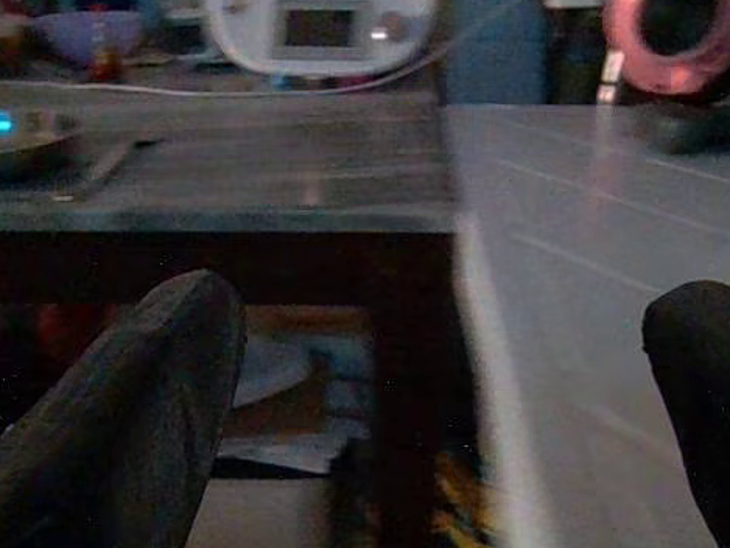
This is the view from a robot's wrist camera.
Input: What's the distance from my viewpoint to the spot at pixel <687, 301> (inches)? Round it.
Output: Along the camera's viewing axis, the spot at pixel <687, 301> is 4 inches out.
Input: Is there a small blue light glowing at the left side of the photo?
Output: Yes, a small blue light is glowing at the left edge.
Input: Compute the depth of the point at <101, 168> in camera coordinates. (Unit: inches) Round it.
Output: The point at <101, 168> sits 20 inches from the camera.
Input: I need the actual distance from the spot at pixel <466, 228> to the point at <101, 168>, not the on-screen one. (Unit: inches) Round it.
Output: The point at <101, 168> lies at a distance from the spot at pixel <466, 228> of about 12 inches.
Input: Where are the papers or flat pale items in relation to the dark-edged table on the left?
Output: They are under the table, on a lower level beneath its top.
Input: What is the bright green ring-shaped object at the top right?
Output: It's pink, not green; unclear what it is.
